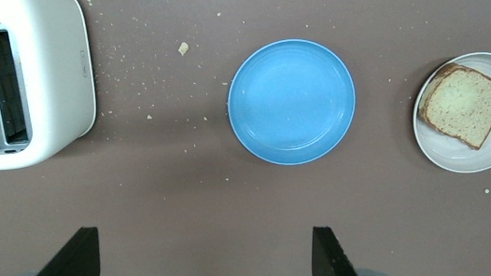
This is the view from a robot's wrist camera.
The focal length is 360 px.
Pick the bigger one in real life: the blue plate at (292, 93) or the bread slice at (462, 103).
[A] the blue plate
[B] the bread slice
A
If the blue plate at (292, 93) were picked up and set down at the bread slice, which way would it have moved across the image: left or right?
[A] left
[B] right
B
So if the toaster at (22, 24) were to go to where the blue plate at (292, 93) is, what's that move in the camera's left/right, up/down and forward/back?
[A] 13 inches to the right; 3 inches up; 7 inches forward
[B] 13 inches to the right; 3 inches down; 7 inches forward
[C] 13 inches to the left; 3 inches down; 7 inches forward
[D] 13 inches to the left; 3 inches up; 7 inches forward
B
In the image, to move the bread slice to the toaster, is the direction down or up?
[A] down
[B] up
B
